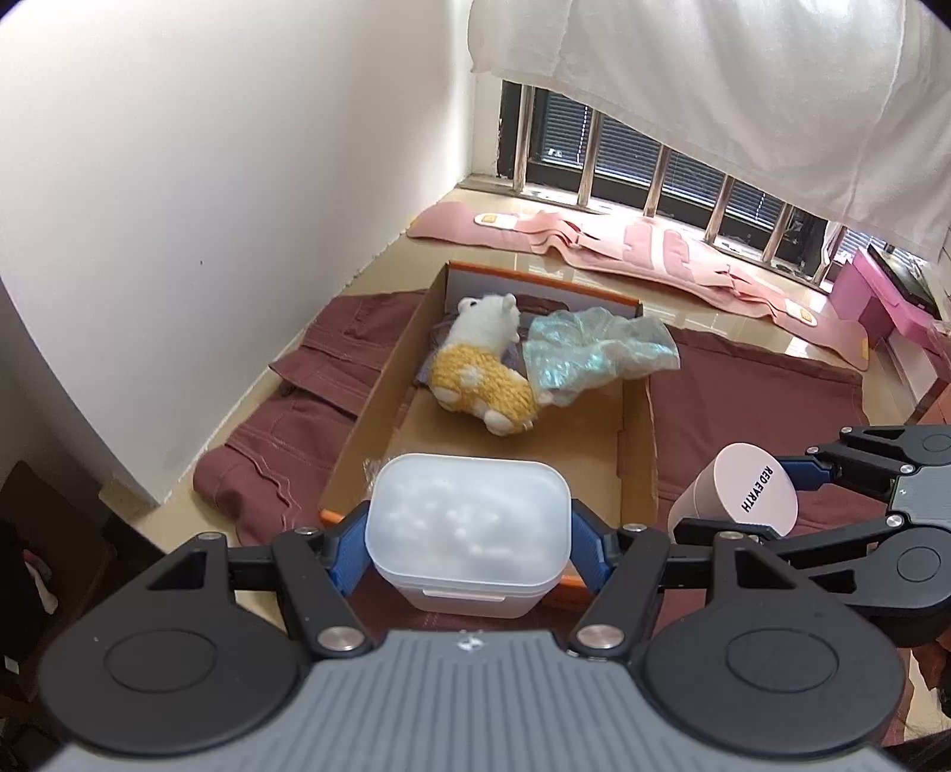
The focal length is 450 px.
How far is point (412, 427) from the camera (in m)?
0.412
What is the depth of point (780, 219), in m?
0.650
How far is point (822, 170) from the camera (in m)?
0.504
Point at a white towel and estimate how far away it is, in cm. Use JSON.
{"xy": [743, 84], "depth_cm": 46.6}
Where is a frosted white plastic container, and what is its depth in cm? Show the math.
Pixel: (467, 526)
Endpoints: (366, 528), (571, 544)
Apparent size = sqrt((571 - 366)**2 + (544 - 528)**2) = 206 px
True size ~ 6.1 cm
Distance = focal length * true size / apparent size = 450 * 6.1 / 206 = 13.3 cm
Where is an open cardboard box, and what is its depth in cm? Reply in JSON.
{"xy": [381, 410], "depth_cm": 37.0}
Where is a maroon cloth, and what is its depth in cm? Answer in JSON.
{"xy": [755, 404], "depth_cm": 46.0}
